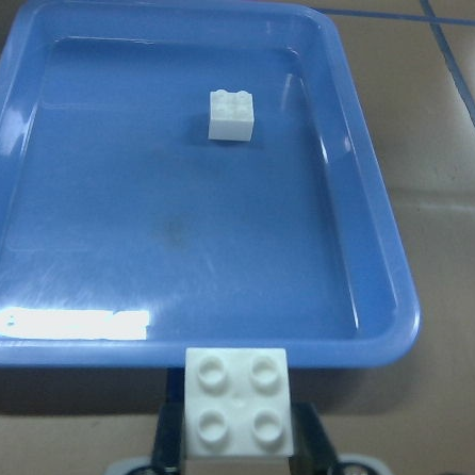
> Relative to the block at column 232, row 114, tell me if the tray at column 111, row 236 is right or left in the image.
left
> Toward the block at column 232, row 114 in the image: is the tray at column 111, row 236 moved up or down?
up
> Based on the image, is the block at column 232, row 114 more than 0.072 m across? Write 1 for yes and 0 for no.
0
